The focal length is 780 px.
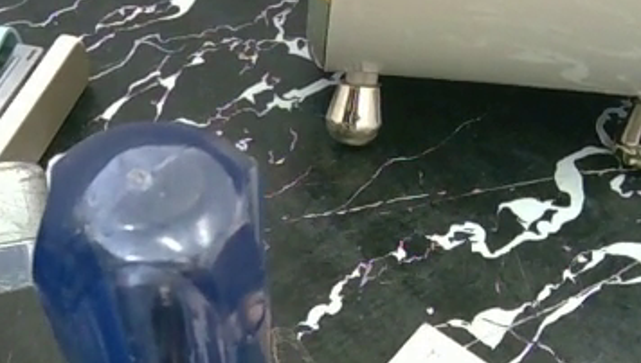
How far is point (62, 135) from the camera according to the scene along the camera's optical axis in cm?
35.1

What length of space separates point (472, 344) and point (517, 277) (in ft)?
0.12

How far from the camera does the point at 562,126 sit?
1.213ft

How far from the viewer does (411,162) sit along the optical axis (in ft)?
1.15

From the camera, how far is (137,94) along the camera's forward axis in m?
0.37

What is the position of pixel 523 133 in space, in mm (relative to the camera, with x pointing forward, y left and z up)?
(366, -90, 21)

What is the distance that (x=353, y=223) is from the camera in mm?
325

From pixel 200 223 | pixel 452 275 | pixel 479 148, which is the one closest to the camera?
pixel 200 223

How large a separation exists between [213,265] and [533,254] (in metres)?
0.27

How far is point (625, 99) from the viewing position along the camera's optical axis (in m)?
0.38

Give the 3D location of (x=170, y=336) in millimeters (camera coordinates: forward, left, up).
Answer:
(71, 14, -15)

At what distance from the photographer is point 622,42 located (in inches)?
10.94

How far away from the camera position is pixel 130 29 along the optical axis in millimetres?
406

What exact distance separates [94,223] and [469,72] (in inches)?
10.29

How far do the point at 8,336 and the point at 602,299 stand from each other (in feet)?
0.74

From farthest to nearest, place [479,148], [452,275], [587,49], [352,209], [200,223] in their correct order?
1. [479,148]
2. [352,209]
3. [452,275]
4. [587,49]
5. [200,223]

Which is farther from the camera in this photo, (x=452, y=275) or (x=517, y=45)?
(x=452, y=275)

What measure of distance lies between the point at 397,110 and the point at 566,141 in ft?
0.25

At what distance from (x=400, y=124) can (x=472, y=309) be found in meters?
0.10

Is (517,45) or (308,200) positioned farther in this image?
(308,200)

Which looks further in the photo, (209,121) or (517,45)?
(209,121)

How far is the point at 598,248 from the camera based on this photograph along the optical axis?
0.32m

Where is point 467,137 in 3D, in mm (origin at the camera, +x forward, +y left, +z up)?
(362, -65, 19)
